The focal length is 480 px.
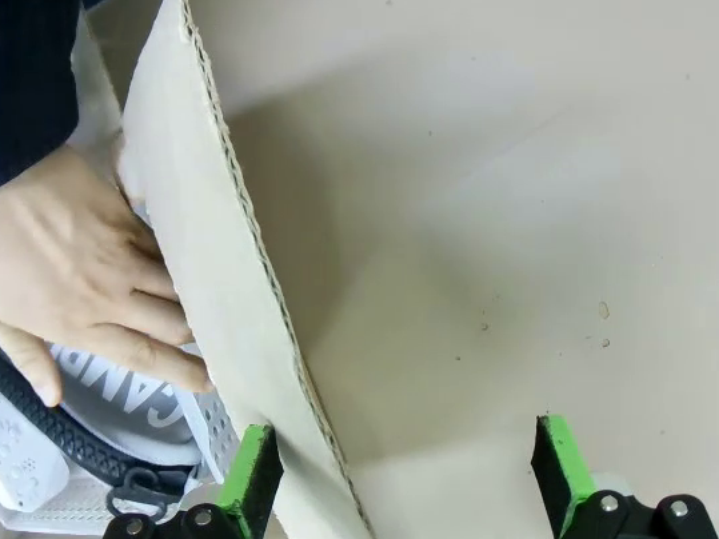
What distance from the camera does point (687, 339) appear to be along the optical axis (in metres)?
0.262

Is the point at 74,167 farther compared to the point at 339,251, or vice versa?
the point at 339,251

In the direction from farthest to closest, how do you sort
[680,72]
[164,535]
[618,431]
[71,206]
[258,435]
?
[618,431]
[680,72]
[71,206]
[258,435]
[164,535]

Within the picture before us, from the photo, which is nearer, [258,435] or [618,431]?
[258,435]

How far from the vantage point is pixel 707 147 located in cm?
24.0

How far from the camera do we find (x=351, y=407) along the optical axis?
12.22 inches

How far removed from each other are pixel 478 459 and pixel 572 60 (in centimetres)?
26.3

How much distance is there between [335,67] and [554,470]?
0.808 ft

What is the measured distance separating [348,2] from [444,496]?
33.4cm

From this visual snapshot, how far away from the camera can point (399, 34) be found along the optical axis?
26.3cm

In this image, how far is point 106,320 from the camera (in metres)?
0.199

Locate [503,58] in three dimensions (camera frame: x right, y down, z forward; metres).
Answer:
(0.082, -0.125, 0.255)

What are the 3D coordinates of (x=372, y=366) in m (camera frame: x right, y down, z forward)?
(0.008, 0.061, 0.302)

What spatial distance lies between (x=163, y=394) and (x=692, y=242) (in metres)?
0.333

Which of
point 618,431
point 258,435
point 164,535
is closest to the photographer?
point 164,535

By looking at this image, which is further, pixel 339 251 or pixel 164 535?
pixel 339 251

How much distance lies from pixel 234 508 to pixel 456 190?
21.8 centimetres

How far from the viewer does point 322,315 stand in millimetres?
302

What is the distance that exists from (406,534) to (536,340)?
17.8cm

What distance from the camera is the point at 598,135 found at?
25.3 centimetres

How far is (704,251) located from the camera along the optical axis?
0.251 m

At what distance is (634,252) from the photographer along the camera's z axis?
26.1cm

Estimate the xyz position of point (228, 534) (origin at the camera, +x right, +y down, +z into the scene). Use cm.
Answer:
(-2.8, 5.4, 8.7)
